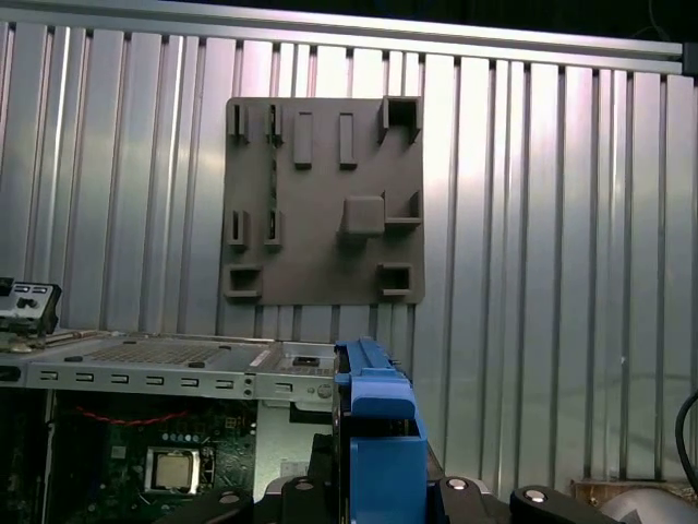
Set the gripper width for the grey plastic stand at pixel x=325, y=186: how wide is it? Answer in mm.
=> 201 mm.
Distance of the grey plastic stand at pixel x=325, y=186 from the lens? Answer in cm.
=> 45.0 cm.
